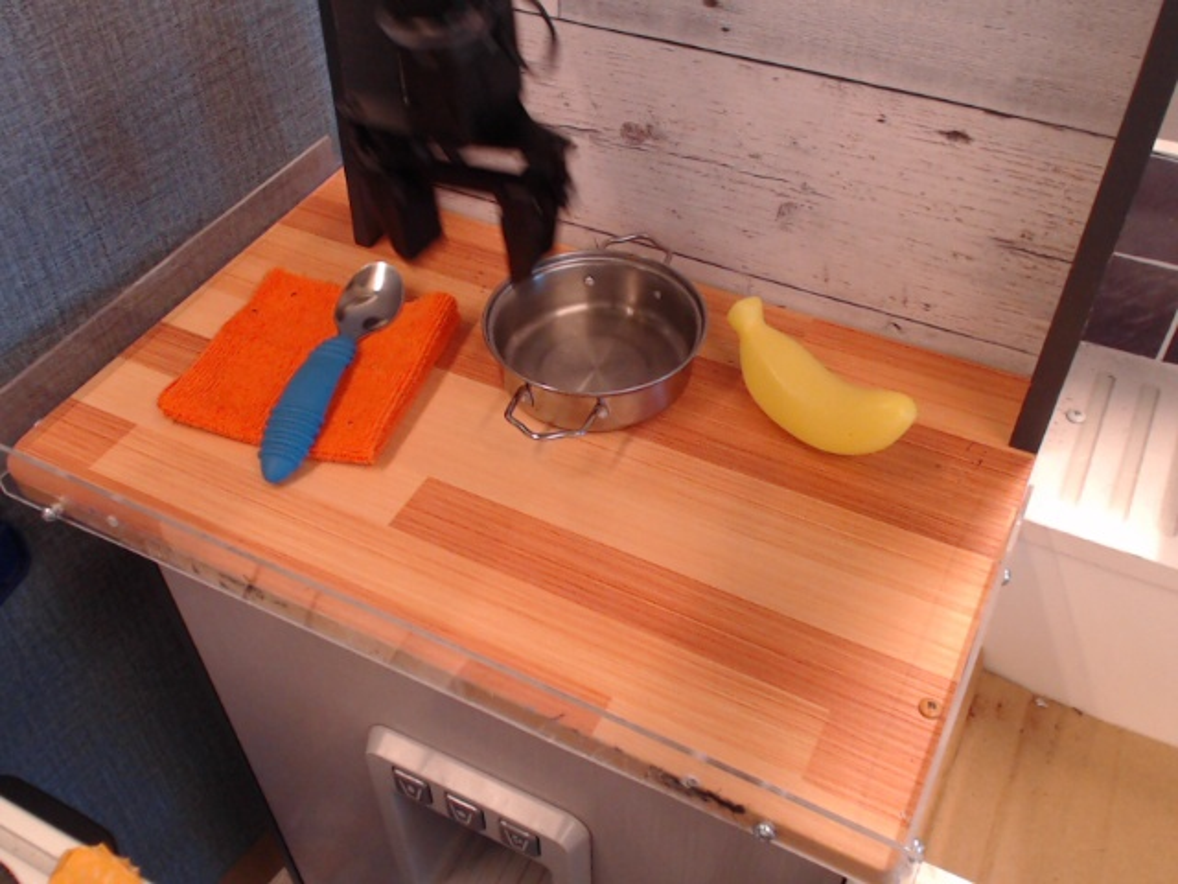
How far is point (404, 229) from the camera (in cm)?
48.1
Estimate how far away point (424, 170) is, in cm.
46.1
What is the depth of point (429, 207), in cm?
49.5
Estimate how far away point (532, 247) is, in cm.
45.5
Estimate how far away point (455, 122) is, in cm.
42.7
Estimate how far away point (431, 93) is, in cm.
42.2
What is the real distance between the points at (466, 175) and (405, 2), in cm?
7.5
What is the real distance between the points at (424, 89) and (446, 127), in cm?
1.7
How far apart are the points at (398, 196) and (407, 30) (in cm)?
8.4
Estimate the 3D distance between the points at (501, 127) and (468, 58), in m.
0.031
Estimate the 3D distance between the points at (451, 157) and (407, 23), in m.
0.065
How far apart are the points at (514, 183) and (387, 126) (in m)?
0.058
